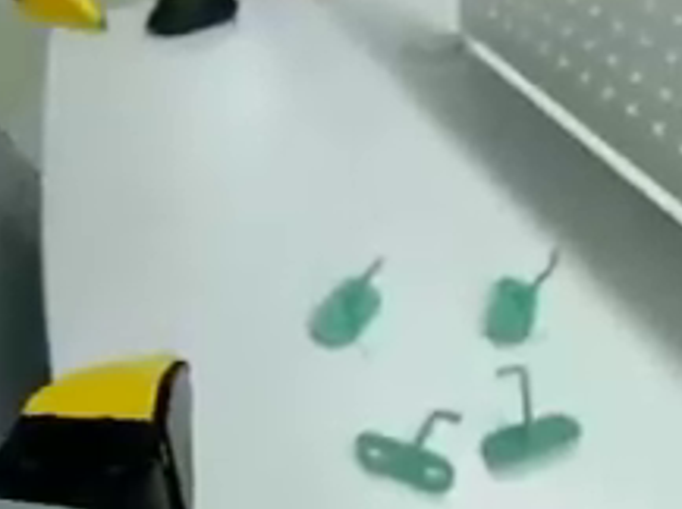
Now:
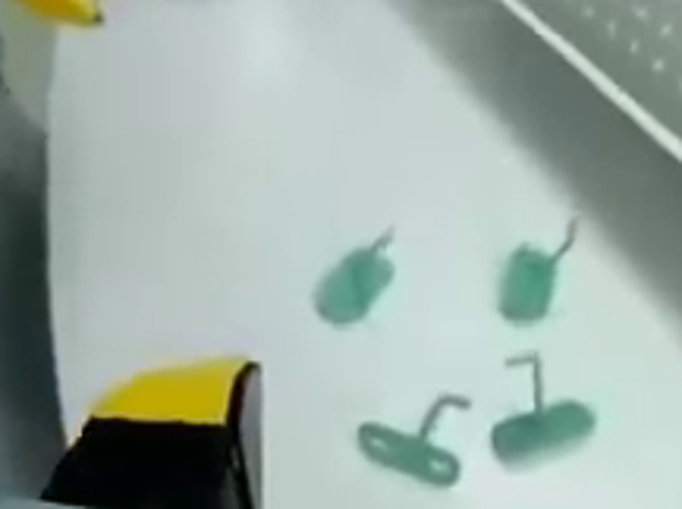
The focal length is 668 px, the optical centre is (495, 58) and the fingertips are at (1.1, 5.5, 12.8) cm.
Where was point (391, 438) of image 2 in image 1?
[387, 447]
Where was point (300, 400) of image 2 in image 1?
[296, 414]
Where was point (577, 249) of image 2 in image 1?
[557, 277]
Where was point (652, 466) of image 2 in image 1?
[632, 475]
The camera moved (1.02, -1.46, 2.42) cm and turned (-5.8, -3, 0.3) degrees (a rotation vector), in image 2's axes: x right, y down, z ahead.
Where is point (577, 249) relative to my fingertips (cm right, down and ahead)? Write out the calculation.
In image 1: (557, 277)
Lens distortion: too large to triangulate
Depth: about 34.6 cm
Right of the camera: about 4.4 cm
Down from the camera: about 10.2 cm
From the fingertips = (right, down, depth) - fingertips = (4.4, 10.2, 34.6) - (1.1, 5.5, 12.8) = (3.3, 4.7, 21.8) cm
Between the fingers? no
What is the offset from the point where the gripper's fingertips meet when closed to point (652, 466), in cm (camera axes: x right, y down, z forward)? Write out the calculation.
In image 1: (632, 475)
Lens distortion: noticeable, but triangulation still works here
With the camera's turn undone = (632, 475) rotated by (5.8, 3, -0.3) degrees = (662, 390)
Parallax in y = 390 - 466 = -76 px
Pixels from centre = 390 - 58 = 332 px
Depth = (focal length * move down - pixels from centre * move ahead) / parallax = (668 * (-1.46) - 332 * 2.42) / (-76) = (-975.28 - 803.44) / (-76) = -1778.72 / (-76) = 23.4 cm
Right of the camera: about 6.5 cm
Down from the camera: about 17.0 cm
From the fingertips = (right, down, depth) - fingertips = (6.5, 17.0, 23.4) - (1.1, 5.5, 12.8) = (5.4, 11.5, 10.6) cm
Between the fingers? no
